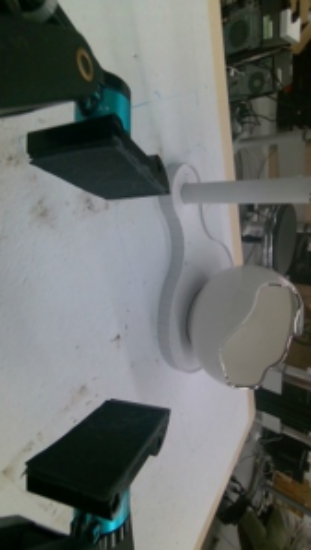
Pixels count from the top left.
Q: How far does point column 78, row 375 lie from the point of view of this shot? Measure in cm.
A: 22.3 cm
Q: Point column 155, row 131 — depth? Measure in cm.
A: 25.3 cm
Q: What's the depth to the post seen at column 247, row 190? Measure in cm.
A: 23.8 cm
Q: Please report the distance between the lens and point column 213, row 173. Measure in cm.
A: 34.4 cm
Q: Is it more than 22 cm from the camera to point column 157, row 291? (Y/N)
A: Y
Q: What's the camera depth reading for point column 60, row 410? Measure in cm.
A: 21.3 cm
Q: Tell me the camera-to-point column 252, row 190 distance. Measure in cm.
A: 23.6 cm
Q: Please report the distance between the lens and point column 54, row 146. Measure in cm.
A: 6.9 cm
